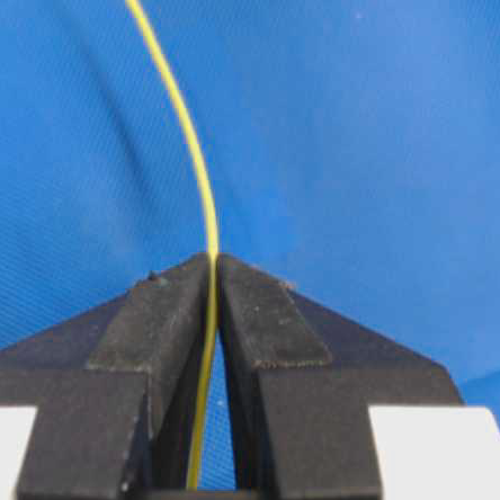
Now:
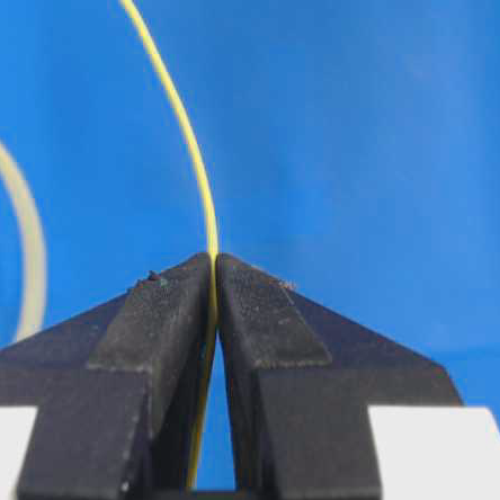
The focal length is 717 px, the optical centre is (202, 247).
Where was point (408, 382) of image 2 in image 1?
on the gripper
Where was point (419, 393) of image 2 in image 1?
on the gripper
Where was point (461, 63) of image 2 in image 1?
out of view
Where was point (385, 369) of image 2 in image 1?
on the gripper
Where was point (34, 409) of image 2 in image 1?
on the gripper
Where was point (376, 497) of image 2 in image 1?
on the gripper
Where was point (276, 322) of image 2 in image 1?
on the gripper
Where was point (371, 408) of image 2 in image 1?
on the gripper
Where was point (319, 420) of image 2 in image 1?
on the gripper
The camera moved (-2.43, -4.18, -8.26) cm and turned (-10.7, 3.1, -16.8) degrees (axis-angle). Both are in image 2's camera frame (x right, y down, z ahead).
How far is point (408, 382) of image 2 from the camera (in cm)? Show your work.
Match in image 1: it moves with the camera, so can't triangulate
Estimated depth ≈ 7.7 cm
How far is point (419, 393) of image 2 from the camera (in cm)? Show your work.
Match in image 1: it moves with the camera, so can't triangulate
Estimated depth ≈ 7.5 cm
